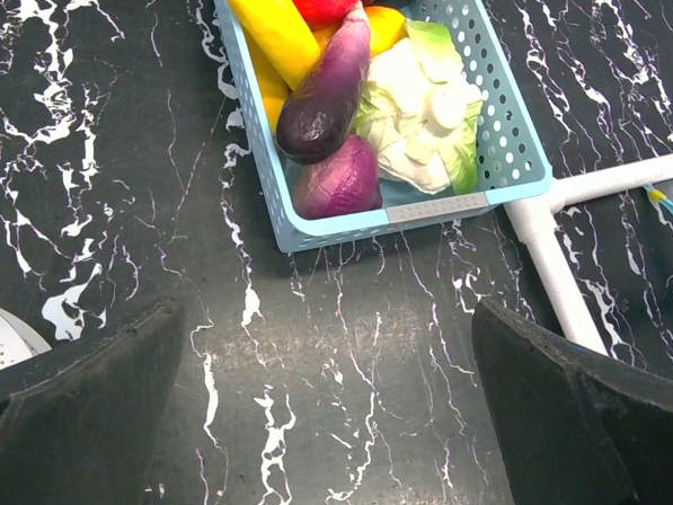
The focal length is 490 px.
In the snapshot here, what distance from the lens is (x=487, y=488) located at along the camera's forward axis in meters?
0.37

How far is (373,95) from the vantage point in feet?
1.18

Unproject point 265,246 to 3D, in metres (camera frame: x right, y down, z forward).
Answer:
(-0.055, -0.005, 0.378)

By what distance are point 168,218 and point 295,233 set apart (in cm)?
10.8

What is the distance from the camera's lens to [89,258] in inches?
13.44

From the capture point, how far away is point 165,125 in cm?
38.6

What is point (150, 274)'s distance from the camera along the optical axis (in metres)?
0.35

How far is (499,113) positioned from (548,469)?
0.35 metres

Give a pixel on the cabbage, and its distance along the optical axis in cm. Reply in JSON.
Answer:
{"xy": [418, 114], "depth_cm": 35.9}

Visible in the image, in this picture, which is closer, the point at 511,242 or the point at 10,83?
the point at 10,83

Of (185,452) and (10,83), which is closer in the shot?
(185,452)

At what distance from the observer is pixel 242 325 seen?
356 millimetres

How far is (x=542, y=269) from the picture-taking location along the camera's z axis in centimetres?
41.7

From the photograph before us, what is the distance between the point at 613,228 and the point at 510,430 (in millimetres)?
431

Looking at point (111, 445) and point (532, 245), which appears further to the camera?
point (532, 245)

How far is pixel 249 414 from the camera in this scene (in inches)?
13.37

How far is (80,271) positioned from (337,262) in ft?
0.61

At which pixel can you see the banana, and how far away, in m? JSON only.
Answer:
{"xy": [273, 21], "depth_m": 0.325}

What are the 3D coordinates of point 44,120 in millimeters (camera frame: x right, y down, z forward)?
(-219, -99, 362)
